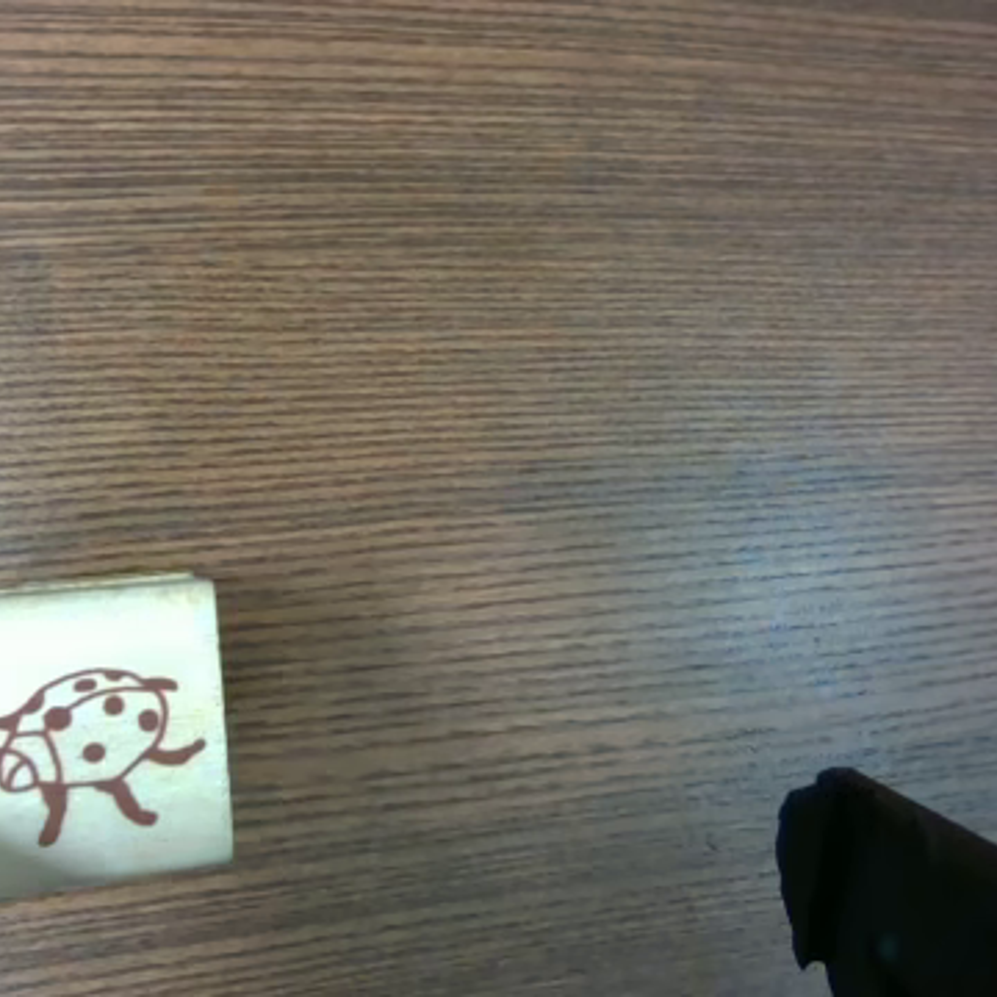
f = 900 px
move to the ladybug cube at (x=70, y=746) in tool frame = 3.0 cm to the left, 1.0 cm up, 0.0 cm back
